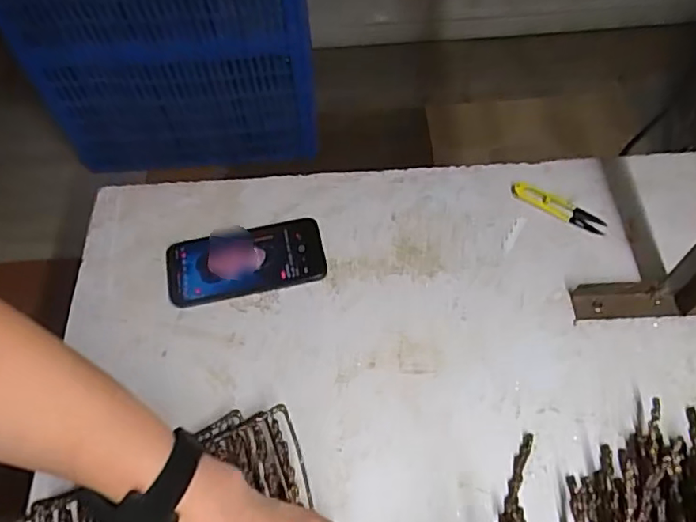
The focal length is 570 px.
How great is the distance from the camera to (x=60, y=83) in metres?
1.364

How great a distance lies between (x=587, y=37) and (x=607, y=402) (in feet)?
5.439

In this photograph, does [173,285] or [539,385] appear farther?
[173,285]

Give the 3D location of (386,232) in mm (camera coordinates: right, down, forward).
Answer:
(43, -31, 636)

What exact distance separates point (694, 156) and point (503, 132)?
3.914 feet

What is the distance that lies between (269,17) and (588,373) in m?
0.983

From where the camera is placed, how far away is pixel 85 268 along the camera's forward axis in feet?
2.069

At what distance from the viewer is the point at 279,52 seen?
1292 millimetres

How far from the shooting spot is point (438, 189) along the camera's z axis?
26.25 inches

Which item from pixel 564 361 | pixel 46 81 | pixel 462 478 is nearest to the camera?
pixel 462 478

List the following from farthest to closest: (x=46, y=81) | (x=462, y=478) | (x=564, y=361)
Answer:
(x=46, y=81) → (x=564, y=361) → (x=462, y=478)

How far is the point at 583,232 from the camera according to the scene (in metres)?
0.634

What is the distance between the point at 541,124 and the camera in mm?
1798

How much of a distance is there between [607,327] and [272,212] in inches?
14.91

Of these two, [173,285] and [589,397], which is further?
[173,285]

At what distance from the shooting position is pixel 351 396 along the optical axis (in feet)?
1.810

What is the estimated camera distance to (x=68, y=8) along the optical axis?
1122mm

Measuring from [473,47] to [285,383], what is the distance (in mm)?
1658

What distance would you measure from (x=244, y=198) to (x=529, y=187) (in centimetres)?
32.9

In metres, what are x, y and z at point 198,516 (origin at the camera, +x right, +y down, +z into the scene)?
(-0.093, 0.160, 0.359)

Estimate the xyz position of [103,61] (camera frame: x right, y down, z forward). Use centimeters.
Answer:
(-55.1, -45.0, 128.8)

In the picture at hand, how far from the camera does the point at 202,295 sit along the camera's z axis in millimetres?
599

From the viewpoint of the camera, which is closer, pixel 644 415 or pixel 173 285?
pixel 644 415
